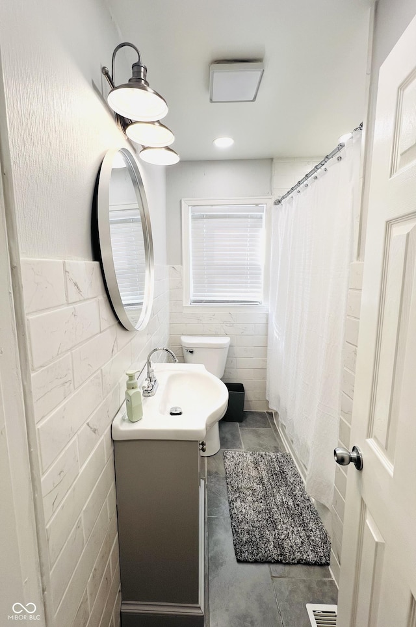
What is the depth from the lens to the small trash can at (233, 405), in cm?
252.9
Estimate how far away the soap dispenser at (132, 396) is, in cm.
99.1
